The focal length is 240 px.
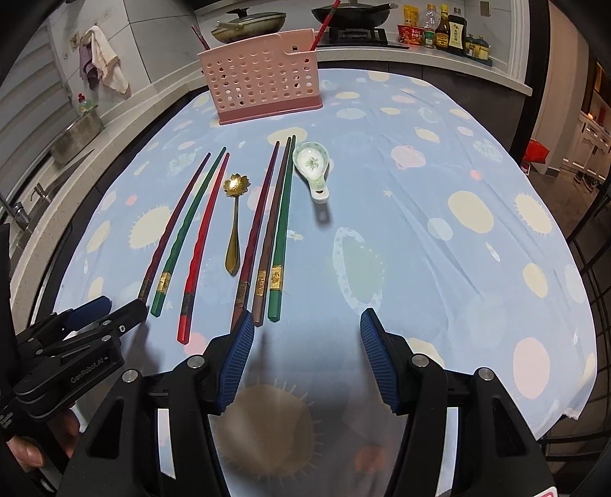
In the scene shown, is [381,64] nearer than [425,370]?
No

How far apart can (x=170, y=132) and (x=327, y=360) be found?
51.3 cm

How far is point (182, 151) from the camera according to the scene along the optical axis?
31.3 centimetres

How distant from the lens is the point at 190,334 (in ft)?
0.495

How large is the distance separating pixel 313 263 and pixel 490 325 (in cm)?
14.0

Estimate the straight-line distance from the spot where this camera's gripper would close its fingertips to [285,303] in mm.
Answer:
32

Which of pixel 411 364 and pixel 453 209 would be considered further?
pixel 453 209

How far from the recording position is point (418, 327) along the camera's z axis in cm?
13.5

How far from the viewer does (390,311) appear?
14.5cm

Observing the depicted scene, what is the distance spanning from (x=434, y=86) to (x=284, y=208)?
0.529 meters

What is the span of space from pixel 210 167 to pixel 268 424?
0.283 m

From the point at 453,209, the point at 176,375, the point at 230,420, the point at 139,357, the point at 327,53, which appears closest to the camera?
the point at 176,375

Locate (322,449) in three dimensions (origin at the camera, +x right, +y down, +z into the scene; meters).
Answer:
(0.009, 0.108, 0.101)

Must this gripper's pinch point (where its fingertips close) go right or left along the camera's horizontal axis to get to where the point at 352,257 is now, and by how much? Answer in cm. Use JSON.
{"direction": "right", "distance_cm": 3.2}

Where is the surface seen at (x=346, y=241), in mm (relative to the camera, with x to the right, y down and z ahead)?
(30, -12, 180)

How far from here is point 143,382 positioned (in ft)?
0.198

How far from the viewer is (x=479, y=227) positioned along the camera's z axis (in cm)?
17.1

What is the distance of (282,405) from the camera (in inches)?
4.68

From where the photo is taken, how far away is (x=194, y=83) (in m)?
0.572

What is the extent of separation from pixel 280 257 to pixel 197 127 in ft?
1.185

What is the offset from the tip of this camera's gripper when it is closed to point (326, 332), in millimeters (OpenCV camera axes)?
(11, 11, 14)

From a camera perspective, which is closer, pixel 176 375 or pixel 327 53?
pixel 176 375

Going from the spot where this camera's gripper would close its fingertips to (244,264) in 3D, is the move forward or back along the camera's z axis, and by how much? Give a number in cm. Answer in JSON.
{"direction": "forward", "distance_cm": 4.8}

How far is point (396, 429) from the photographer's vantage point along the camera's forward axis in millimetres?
101

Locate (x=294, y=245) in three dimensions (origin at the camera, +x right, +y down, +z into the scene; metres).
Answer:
(-0.010, -0.009, 0.184)

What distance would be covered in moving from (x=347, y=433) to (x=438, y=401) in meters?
0.077

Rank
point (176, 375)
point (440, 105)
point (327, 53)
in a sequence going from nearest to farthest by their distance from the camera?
point (176, 375) → point (440, 105) → point (327, 53)
